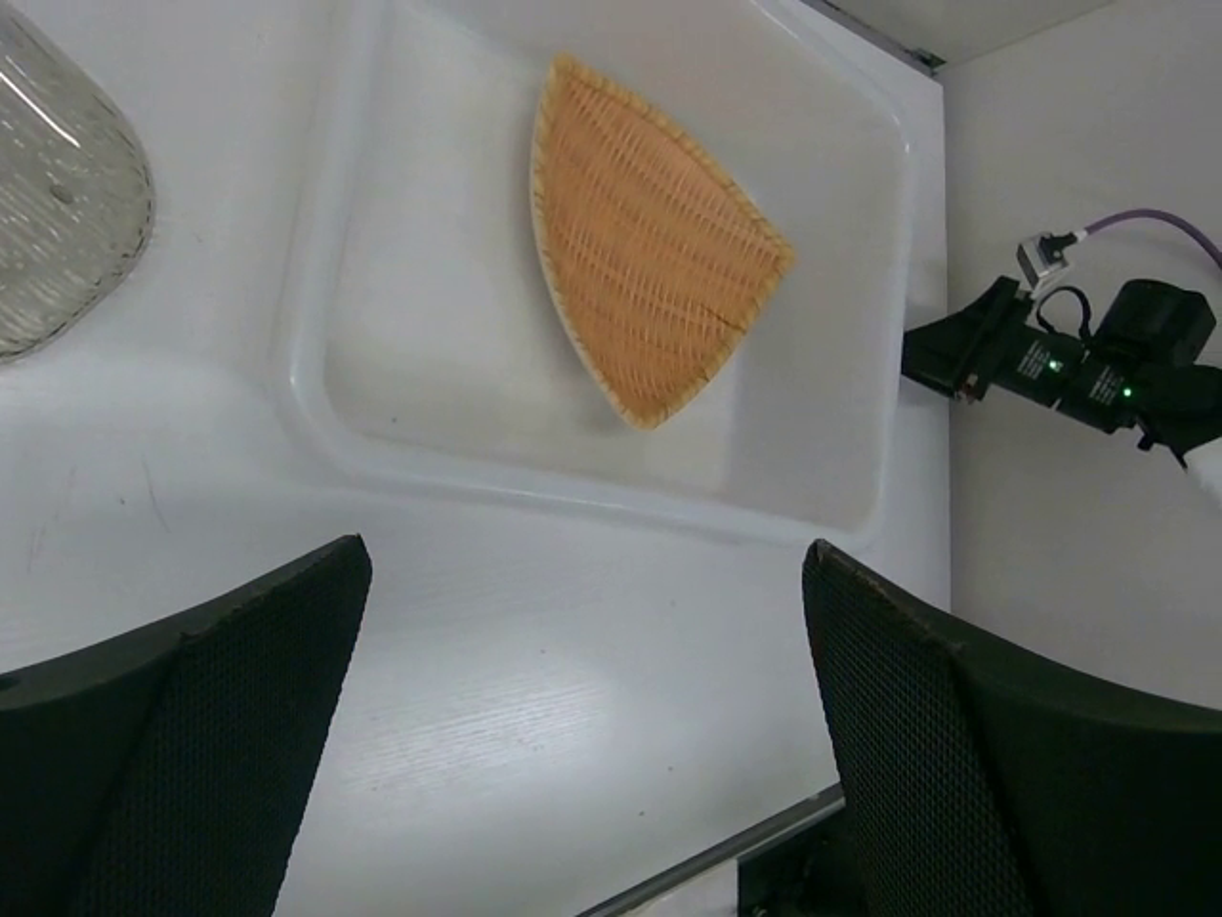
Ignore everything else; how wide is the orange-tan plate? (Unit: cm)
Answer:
19.2 cm
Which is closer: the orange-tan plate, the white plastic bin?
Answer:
The white plastic bin
